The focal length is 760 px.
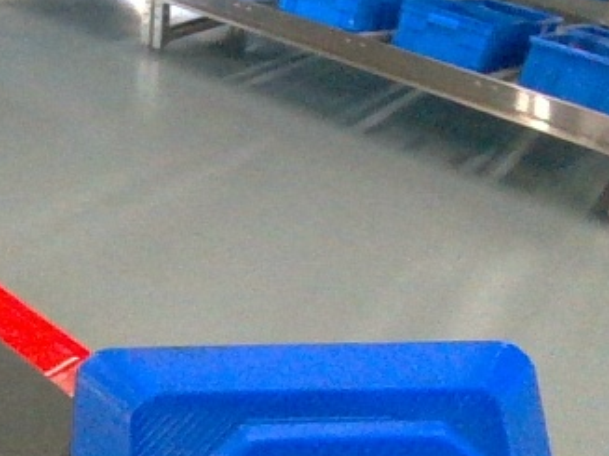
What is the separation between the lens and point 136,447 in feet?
0.216

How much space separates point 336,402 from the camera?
6.8 cm

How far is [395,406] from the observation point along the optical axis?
2.74 inches

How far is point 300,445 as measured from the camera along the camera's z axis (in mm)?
66

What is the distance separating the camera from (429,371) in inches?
2.83

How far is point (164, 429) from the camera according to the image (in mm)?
66

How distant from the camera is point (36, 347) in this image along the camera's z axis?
1.620 ft

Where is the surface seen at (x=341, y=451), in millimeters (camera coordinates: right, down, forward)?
(3, 20, 66)

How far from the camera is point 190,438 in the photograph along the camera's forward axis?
0.216 feet

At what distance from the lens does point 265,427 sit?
0.066m
